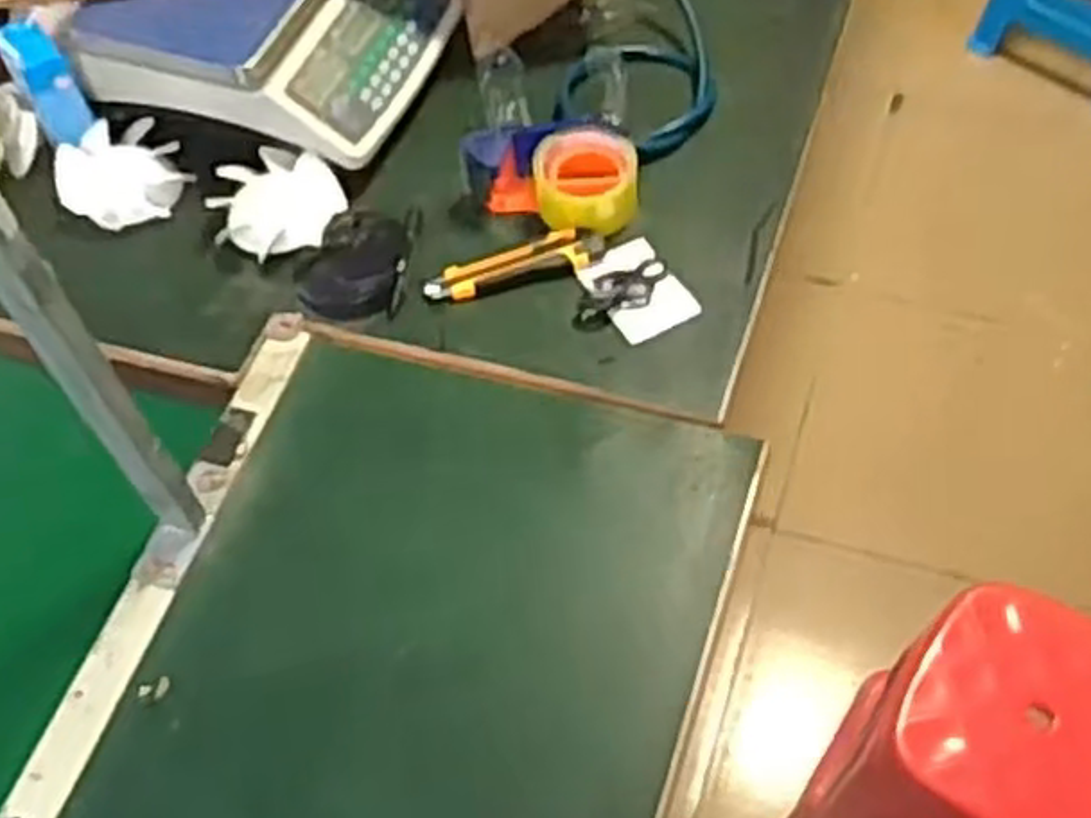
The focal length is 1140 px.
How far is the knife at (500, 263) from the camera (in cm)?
98.7
